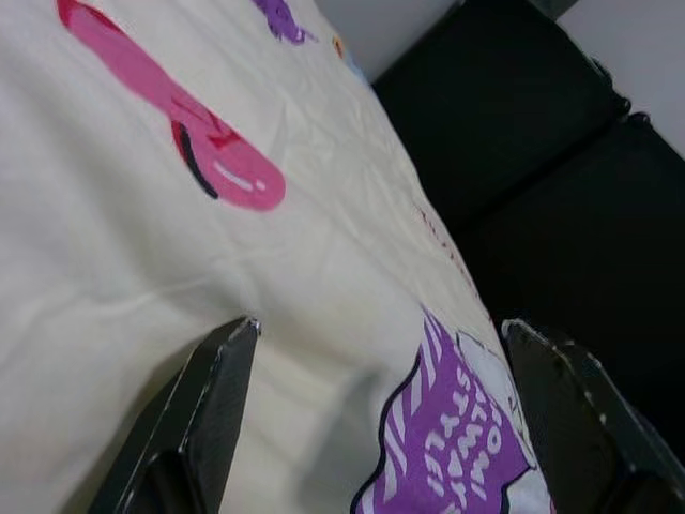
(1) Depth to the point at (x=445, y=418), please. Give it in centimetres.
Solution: It's 16.9 cm away.
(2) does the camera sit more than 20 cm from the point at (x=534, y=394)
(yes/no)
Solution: no
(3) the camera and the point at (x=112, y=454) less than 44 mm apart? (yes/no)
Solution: no
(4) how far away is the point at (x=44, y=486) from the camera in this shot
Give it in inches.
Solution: I'd say 2.8 in.
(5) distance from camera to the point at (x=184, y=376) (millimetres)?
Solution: It's 82 mm away.
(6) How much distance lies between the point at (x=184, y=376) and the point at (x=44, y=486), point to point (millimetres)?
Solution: ~27 mm
